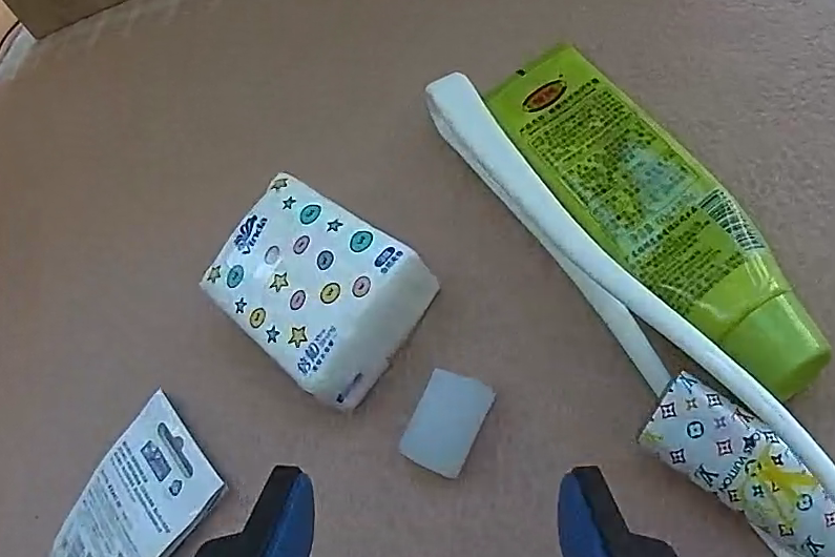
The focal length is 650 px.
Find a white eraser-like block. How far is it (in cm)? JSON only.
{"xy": [445, 423], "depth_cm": 18.7}
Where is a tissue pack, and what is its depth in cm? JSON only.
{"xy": [320, 284], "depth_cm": 20.1}
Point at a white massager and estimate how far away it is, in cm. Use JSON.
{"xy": [710, 358], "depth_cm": 13.5}
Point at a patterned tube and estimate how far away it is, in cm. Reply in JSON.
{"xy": [754, 478], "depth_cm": 14.5}
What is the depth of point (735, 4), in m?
0.21
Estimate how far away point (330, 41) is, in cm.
28.8
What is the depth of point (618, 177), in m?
0.19
